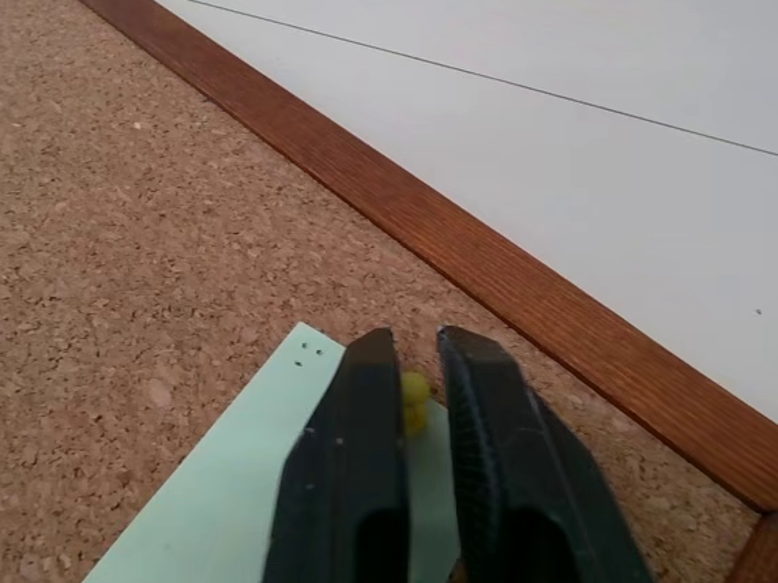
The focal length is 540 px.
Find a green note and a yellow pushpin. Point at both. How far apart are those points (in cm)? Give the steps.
Green note: at (248, 515), depth ≈ 9.2 cm
Yellow pushpin: at (414, 391), depth ≈ 9.8 cm
Gap in the image plane ≈ 3.6 cm
Depth gap = 9.8 − 9.2 = 0.6 cm
Straight-line distance = √(gap in the image plane² + depth gap²) = √(3.6² + 0.6²) = 3.6 cm
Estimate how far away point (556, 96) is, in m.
0.172
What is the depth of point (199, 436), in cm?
10.0
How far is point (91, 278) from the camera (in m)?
0.120
